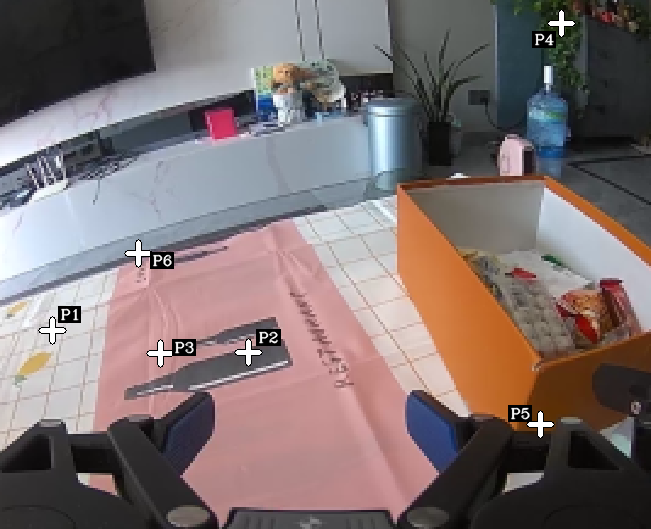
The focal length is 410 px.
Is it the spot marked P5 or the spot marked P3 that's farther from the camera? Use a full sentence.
Of the spot marked P5 and the spot marked P3, the more distant from the viewpoint is the spot marked P3.

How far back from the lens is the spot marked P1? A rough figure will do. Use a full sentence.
The spot marked P1 appears at a camera distance of 46cm.

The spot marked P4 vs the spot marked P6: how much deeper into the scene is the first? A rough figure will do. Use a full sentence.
Depth-wise, the spot marked P4 exceeds the spot marked P6 by 43cm.

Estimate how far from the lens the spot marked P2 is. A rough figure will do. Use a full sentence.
The camera sees the spot marked P2 at a depth of 40cm.

